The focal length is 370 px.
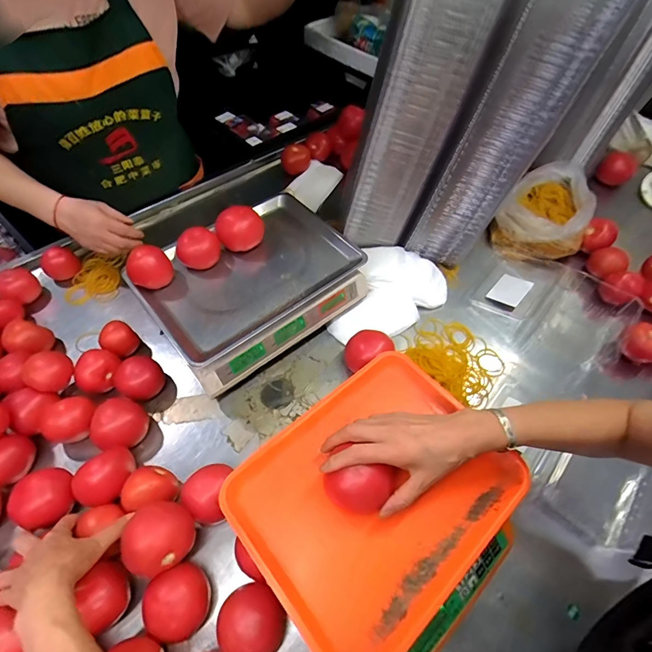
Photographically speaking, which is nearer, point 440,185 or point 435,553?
point 435,553

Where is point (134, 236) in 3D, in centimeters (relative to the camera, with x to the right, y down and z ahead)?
(-35.5, -16.6, 67.9)

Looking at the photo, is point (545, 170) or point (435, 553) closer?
point (435, 553)

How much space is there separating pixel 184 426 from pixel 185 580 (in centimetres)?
21.4

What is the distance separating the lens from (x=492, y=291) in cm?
72.5

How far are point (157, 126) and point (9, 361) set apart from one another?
1.649ft

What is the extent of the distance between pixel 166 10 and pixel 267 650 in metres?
0.962

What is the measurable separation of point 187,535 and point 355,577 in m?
0.207

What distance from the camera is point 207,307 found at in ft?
1.903

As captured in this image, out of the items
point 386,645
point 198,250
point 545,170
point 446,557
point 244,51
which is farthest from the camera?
point 244,51

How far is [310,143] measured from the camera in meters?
0.977

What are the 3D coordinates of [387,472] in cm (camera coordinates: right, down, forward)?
(6.2, 14.9, 37.1)

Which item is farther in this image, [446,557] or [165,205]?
[165,205]

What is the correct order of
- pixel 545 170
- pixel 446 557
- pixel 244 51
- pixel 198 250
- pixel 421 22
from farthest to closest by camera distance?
1. pixel 244 51
2. pixel 545 170
3. pixel 198 250
4. pixel 421 22
5. pixel 446 557

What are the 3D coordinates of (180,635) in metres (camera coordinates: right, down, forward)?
(-0.161, 0.343, 0.405)

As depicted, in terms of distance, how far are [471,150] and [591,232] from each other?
385 mm

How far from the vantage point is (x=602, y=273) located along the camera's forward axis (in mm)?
745

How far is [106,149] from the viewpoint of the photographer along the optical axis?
67.2 cm

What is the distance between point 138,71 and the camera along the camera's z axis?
62.4 cm

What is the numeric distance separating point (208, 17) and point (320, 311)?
0.622 metres

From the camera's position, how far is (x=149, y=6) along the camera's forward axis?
0.628m

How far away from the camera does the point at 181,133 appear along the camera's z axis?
847 millimetres

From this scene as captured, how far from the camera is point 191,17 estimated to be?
0.717m
